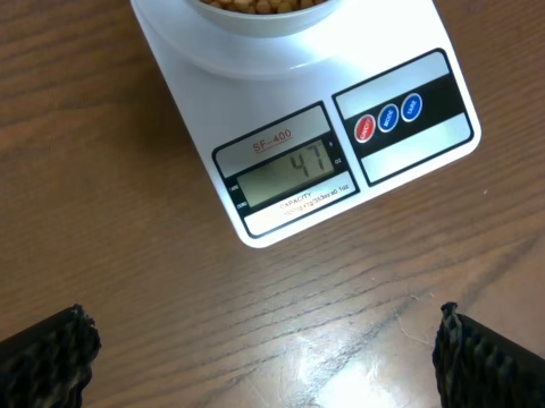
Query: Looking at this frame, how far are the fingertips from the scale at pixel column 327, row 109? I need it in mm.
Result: about 141 mm
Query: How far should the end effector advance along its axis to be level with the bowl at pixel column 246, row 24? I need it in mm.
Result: about 97 mm
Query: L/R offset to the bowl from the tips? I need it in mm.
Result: left: 8 mm
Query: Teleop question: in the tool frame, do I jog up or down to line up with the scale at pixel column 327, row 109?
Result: up
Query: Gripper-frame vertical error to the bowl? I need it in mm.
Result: up: 72 mm
